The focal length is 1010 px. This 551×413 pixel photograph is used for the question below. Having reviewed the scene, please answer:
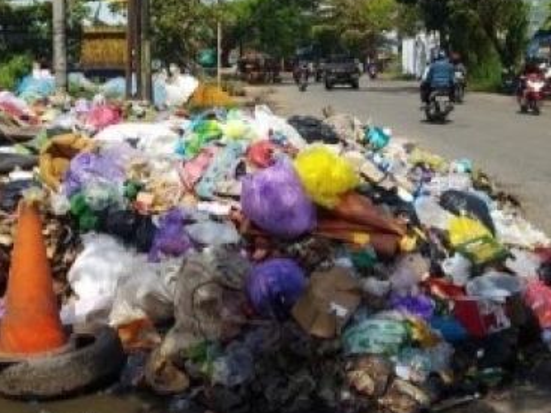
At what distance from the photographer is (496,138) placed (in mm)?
17773

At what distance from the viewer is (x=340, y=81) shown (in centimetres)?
4414

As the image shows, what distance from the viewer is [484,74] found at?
44.4 m

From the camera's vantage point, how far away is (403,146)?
37.3ft

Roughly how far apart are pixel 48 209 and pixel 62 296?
733 millimetres

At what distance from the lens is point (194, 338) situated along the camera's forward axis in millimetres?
5477

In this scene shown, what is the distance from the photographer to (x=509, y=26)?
4096 centimetres

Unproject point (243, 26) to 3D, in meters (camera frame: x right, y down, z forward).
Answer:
(-2.02, -11.57, 64.28)

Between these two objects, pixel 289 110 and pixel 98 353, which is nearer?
pixel 98 353

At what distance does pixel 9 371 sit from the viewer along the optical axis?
17.3 feet

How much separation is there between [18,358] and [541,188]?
25.9ft

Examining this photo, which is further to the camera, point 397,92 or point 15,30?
point 397,92

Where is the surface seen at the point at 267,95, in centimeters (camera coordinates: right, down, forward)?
(-28, -414, 3738)

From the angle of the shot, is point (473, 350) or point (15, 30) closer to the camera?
point (473, 350)

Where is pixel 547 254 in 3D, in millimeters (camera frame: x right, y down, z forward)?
(1947, 343, 7334)

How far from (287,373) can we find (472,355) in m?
1.08

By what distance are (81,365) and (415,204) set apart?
328 centimetres

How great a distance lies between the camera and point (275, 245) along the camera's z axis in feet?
21.3

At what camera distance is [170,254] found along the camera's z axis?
22.1 feet

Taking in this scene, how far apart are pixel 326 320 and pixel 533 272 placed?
191cm

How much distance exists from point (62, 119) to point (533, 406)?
26.7 ft

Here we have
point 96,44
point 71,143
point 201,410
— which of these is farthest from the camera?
point 96,44

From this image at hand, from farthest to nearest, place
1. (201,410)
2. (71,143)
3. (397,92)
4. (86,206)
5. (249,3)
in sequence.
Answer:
(249,3)
(397,92)
(71,143)
(86,206)
(201,410)
